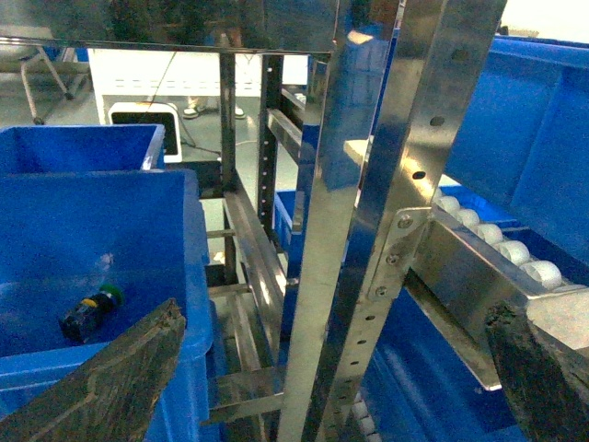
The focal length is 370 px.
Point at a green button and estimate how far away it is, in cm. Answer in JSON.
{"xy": [90, 314], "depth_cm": 47.9}
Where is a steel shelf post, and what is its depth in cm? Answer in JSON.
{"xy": [368, 231], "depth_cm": 37.0}
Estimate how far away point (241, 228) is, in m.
0.841
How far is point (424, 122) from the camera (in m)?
0.293
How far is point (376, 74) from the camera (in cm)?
22.4
